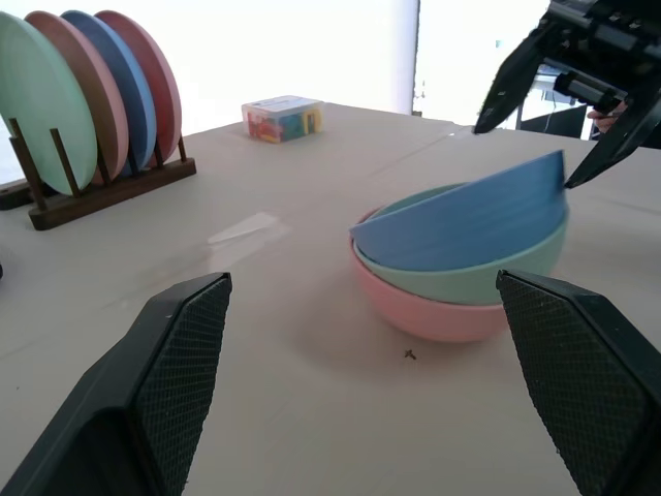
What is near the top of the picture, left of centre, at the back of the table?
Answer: It is a small clear plastic box with colourful things inside.
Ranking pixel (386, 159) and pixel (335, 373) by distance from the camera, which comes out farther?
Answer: pixel (386, 159)
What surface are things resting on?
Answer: They are on a plain, light-coloured tabletop.
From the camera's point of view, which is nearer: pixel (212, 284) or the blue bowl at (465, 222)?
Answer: pixel (212, 284)
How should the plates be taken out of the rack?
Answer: Grip one plate by its rim and lift it straight up so that it clears the pegs.
